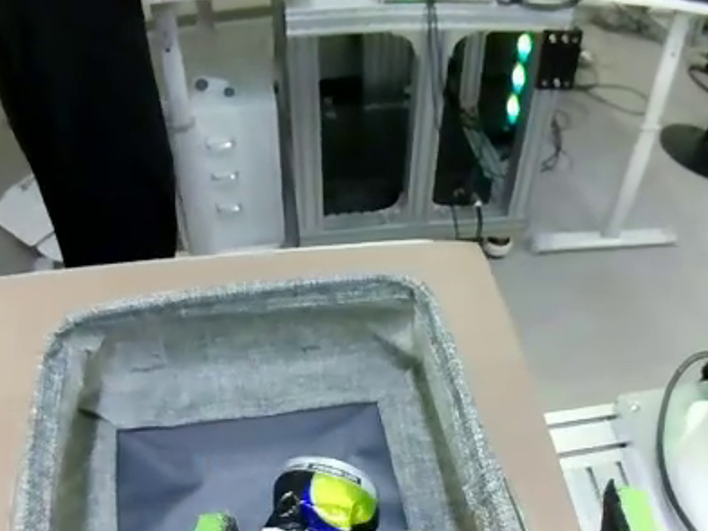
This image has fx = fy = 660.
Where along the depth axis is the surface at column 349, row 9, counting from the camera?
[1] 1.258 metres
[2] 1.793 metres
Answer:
[1]
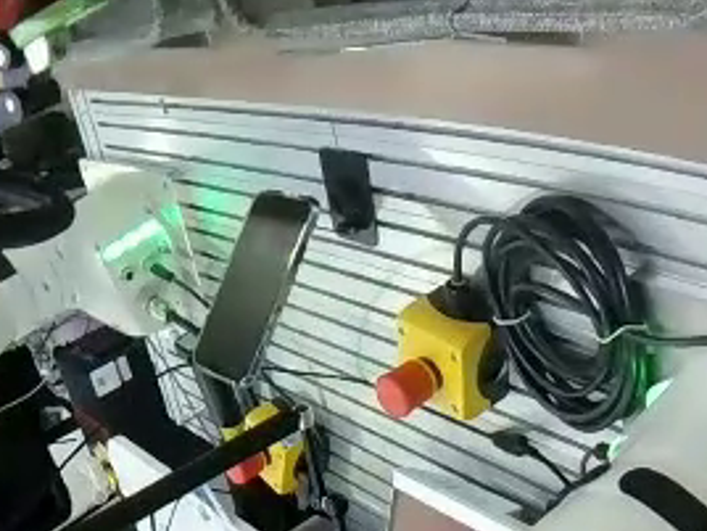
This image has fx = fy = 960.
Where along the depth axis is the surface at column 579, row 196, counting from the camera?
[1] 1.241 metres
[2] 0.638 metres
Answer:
[2]
